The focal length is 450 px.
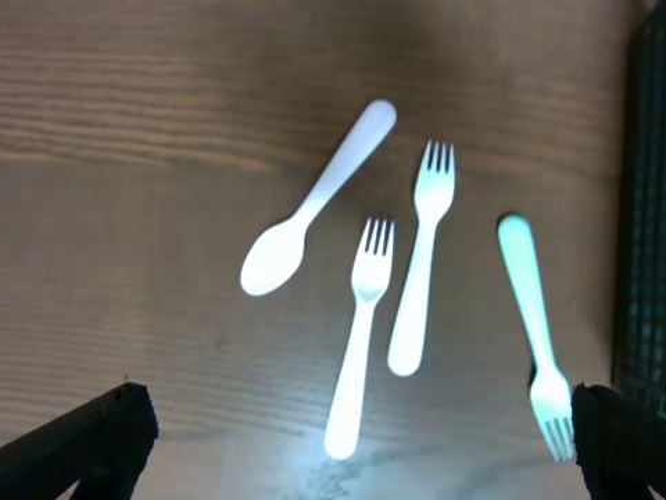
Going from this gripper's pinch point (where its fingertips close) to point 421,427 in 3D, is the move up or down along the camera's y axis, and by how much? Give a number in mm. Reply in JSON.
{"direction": "down", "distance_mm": 86}

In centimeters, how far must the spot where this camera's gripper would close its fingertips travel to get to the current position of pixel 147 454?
4.5

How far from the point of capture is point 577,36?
0.311 metres

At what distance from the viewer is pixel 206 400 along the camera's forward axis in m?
0.311

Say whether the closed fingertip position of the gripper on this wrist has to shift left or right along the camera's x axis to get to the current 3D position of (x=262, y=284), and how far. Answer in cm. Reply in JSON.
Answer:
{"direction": "left", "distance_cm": 5.2}

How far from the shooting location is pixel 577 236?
0.990 ft

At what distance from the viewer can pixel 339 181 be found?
312mm

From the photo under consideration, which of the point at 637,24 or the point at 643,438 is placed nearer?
the point at 643,438

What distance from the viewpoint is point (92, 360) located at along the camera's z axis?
1.042ft

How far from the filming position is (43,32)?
1.101ft

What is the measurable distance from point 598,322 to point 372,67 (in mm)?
237

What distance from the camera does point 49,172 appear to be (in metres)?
0.328

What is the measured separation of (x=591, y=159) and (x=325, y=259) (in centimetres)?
19.9

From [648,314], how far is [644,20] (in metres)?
0.197

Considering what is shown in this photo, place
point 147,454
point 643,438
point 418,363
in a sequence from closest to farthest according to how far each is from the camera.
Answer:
1. point 643,438
2. point 147,454
3. point 418,363

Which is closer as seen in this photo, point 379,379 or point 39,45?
point 379,379

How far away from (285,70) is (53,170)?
17.9cm

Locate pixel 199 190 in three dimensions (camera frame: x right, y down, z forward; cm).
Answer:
(-9.3, -4.1, 32.1)

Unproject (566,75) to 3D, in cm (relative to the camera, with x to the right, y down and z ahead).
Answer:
(16.6, -12.4, 31.0)

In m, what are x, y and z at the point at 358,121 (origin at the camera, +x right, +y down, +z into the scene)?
(0.018, -0.089, 0.314)

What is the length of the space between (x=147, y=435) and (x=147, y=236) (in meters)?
0.244

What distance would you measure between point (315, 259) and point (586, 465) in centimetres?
23.7

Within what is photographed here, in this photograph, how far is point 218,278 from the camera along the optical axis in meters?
0.316

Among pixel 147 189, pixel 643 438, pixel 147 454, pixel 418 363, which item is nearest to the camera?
pixel 643 438

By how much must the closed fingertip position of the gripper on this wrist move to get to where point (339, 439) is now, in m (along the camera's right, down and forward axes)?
(0.000, 0.094, 0.208)

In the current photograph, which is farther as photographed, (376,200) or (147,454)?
(376,200)

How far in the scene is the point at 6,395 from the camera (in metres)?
0.320
